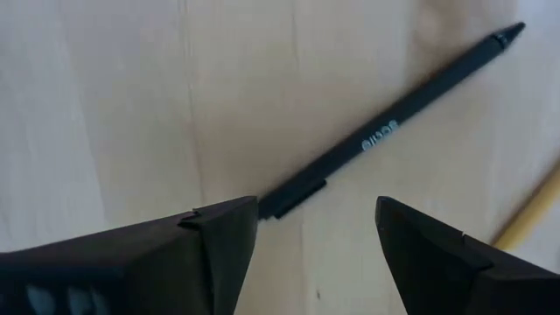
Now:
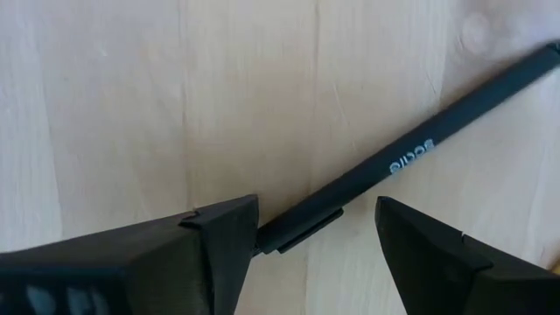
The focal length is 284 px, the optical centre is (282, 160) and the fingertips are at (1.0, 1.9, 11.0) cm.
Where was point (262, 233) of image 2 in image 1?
[263, 204]
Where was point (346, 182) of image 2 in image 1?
[328, 160]
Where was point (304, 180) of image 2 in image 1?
[294, 157]
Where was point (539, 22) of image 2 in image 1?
[482, 16]
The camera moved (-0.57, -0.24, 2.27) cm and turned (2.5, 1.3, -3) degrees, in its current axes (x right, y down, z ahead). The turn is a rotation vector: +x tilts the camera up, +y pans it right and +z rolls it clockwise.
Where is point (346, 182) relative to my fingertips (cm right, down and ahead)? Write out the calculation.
Match in image 1: (328, 160)
Lens distortion: small
Corrected for the turn = (328, 160) rotated by (-2.5, -1.3, 3) degrees = (321, 175)
Disparity in x = 321 - 346 = -25 px
Pixels from centre = 321 - 282 = 39 px
Depth = (focal length · move right - pixels from centre · move ahead) / disparity = (284 · (-0.57) - 39 · 2.27) / (-25) = (-161.88 - 88.53) / (-25) = -250.41 / (-25) = 10.0 cm
Right of the camera = (x - centre x) · depth / focal length = (346 - 282) · 10.0 / 284 = 2.3 cm
Down from the camera = (y - centre y) · depth / focal length = (182 - 160) · 10.0 / 284 = 0.8 cm
Offset = (right, down, depth) - fingertips = (2.3, 0.8, 10.0) - (1.0, 1.9, 11.0) = (1.3, -1.1, -1.0) cm
If I closed now, would that point be between the fingertips? maybe
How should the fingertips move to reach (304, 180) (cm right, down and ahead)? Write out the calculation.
Match in image 1: (294, 157)
Lens distortion: small
Corrected for the turn = (294, 157) rotated by (-2.5, -1.3, 3) degrees = (287, 170)
Disparity in x = 287 - 304 = -17 px
Pixels from centre = 287 - 282 = 5 px
Depth = (focal length · move right - pixels from centre · move ahead) / disparity = (284 · (-0.57) - 5 · 2.27) / (-17) = (-161.88 - 11.35) / (-17) = -173.23 / (-17) = 10.2 cm
Right of the camera = (x - centre x) · depth / focal length = (304 - 282) · 10.2 / 284 = 0.8 cm
Down from the camera = (y - centre y) · depth / focal length = (180 - 160) · 10.2 / 284 = 0.7 cm
Offset = (right, down, depth) - fingertips = (0.8, 0.7, 10.2) - (1.0, 1.9, 11.0) = (-0.2, -1.2, -0.8) cm
If I closed now, would that point be between the fingertips? maybe
